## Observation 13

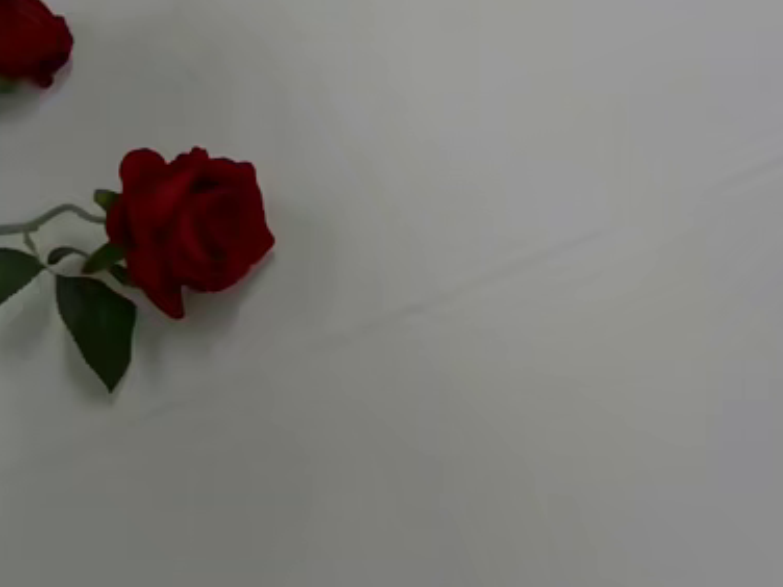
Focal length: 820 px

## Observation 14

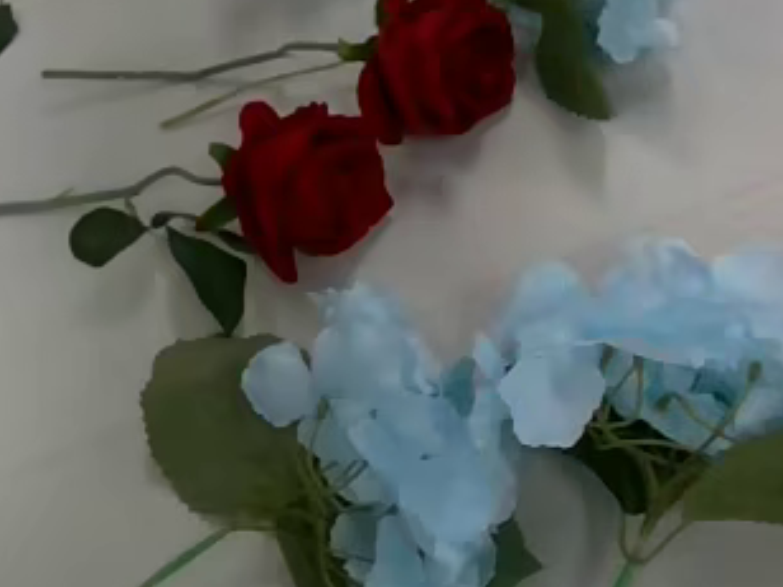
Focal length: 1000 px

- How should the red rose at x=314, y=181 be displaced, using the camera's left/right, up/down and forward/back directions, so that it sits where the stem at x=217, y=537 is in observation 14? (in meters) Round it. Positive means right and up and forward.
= [-0.04, -0.16, -0.03]
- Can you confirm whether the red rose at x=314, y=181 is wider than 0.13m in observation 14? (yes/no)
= no
